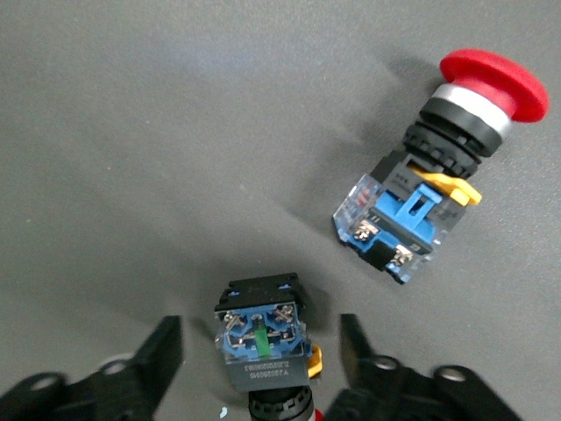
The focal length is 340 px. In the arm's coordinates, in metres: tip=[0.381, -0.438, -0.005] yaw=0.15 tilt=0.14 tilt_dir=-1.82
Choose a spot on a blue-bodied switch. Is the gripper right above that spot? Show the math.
Blue-bodied switch: at (261, 333)
Where the gripper would land: (261, 342)
Offset right in the image ~ 0.004 m
Offset up in the image ~ 0.020 m
Image right, in the arm's axes = (cos(yaw), sin(yaw)) = (cos(0.15), sin(0.15)) = (0.989, 0.149)
Image up, in the arm's axes = (-sin(yaw), cos(yaw)) = (-0.149, 0.989)
Move = offset right * image right + offset up * image up = 0.004 * (0.989, 0.149) + 0.020 * (-0.149, 0.989) = (0.001, 0.020) m
Goal = tip + move = (0.381, -0.438) + (0.001, 0.020) = (0.382, -0.418) m
Length of the move = sqrt(0.001**2 + 0.020**2) = 0.02002 m
Lined up (within 0.02 m)? 0.02002 >= 0.02, so no
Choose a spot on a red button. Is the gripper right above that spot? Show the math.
Red button: at (437, 166)
Where the gripper would land: (261, 342)
Offset right in the image ~ 0.066 m
Offset up in the image ~ 0.086 m
Image right, in the arm's axes = (cos(yaw), sin(yaw)) = (cos(0.15), sin(0.15)) = (0.989, 0.149)
Image up, in the arm's axes = (-sin(yaw), cos(yaw)) = (-0.149, 0.989)
Move = offset right * image right + offset up * image up = 0.066 * (0.989, 0.149) + 0.086 * (-0.149, 0.989) = (0.052, 0.095) m
Goal = tip + move = (0.381, -0.438) + (0.052, 0.095) = (0.433, -0.343) m
Length of the move = sqrt(0.052**2 + 0.095**2) = 0.108 m
Lined up (within 0.02 m)? 0.108 >= 0.02, so no
